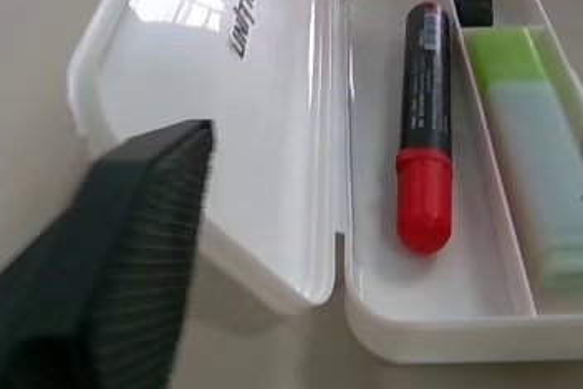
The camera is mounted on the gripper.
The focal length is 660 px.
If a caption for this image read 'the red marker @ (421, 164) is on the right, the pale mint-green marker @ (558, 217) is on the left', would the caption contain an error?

Yes

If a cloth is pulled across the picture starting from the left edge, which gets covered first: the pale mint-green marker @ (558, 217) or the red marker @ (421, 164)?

The red marker

